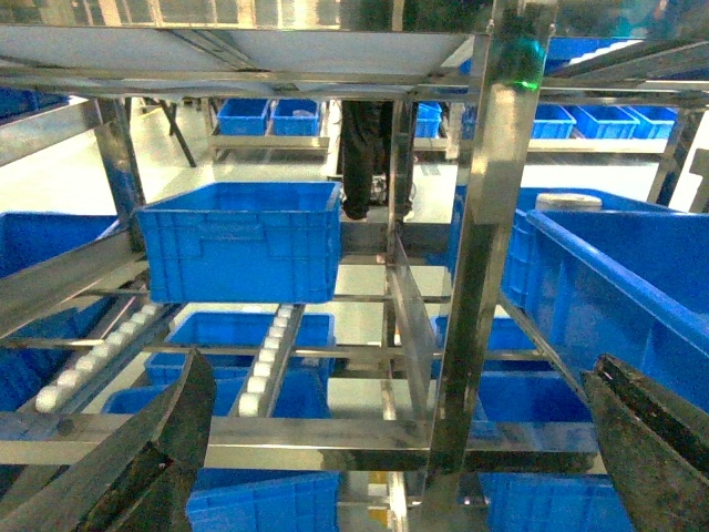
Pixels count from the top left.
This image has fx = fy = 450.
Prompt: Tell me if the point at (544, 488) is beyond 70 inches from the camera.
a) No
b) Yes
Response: a

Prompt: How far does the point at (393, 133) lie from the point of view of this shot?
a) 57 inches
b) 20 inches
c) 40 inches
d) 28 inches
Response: c

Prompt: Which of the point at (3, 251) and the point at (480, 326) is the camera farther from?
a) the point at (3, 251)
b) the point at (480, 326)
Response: a

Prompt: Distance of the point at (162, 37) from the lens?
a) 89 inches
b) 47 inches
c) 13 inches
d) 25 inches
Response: c

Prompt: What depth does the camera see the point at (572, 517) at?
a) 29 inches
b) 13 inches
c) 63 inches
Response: a

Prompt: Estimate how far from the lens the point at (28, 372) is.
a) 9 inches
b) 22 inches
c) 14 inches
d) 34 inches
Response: d

